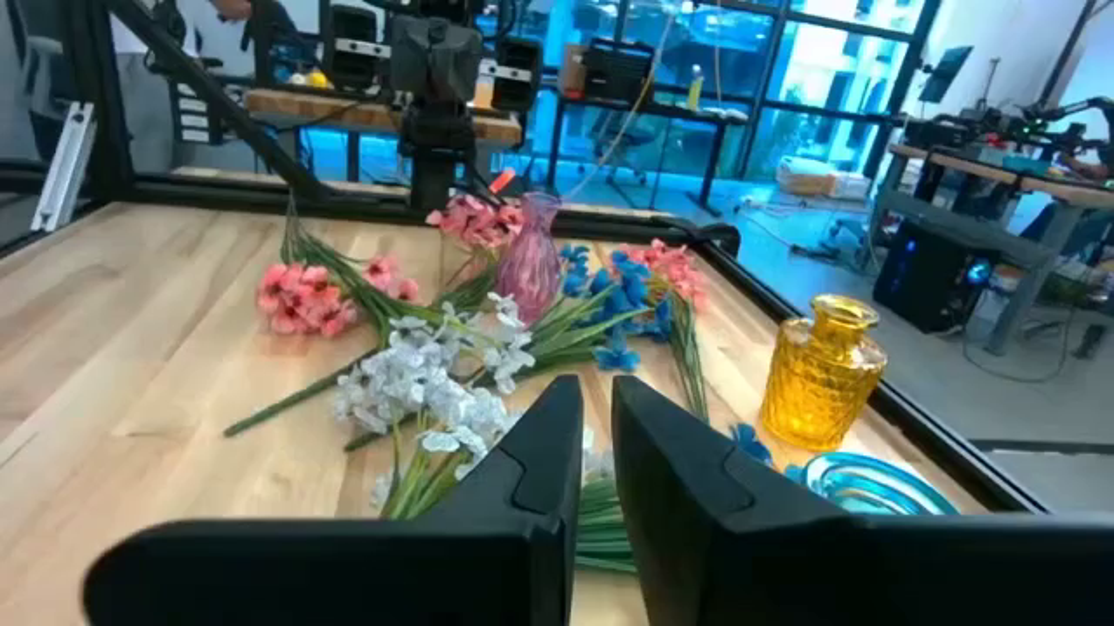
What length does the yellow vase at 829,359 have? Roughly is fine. 4in
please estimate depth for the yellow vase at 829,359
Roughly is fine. 15in
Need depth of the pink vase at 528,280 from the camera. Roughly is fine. 20in
